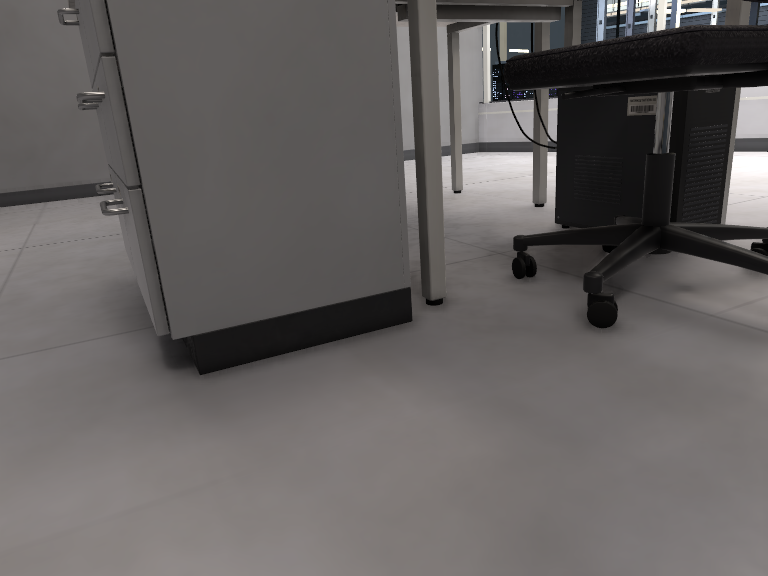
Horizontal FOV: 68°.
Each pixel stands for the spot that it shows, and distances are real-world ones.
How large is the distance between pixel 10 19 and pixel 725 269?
3643mm

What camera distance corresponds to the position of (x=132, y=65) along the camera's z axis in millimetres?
764

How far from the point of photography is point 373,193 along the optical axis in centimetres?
97.5

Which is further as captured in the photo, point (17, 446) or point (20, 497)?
point (17, 446)

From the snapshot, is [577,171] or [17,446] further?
[577,171]

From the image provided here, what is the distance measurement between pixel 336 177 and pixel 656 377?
0.577 m

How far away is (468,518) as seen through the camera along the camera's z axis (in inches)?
21.89

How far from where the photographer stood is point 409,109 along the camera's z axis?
431.8 centimetres

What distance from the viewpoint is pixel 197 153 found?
82.9 cm

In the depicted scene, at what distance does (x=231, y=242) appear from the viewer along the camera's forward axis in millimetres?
883

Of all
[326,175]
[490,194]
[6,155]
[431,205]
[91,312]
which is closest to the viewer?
[326,175]

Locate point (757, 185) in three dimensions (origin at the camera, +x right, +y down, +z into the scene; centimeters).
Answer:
(149.7, -41.1, 226.0)

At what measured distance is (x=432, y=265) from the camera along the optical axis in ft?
3.689

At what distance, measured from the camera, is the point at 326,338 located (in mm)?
1001

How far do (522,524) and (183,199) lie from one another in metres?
0.632

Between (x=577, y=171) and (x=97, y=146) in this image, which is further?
(x=97, y=146)

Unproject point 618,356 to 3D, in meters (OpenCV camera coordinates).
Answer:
(0.364, 0.106, 0.876)

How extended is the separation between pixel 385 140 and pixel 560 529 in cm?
66.4

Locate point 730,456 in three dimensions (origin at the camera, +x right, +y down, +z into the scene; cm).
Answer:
(38.2, 18.6, 62.1)

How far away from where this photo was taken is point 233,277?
89.8 centimetres

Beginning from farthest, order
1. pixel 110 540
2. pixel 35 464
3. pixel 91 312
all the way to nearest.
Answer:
1. pixel 91 312
2. pixel 35 464
3. pixel 110 540

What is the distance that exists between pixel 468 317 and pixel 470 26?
1.632 metres

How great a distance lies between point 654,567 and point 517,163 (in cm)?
340.0
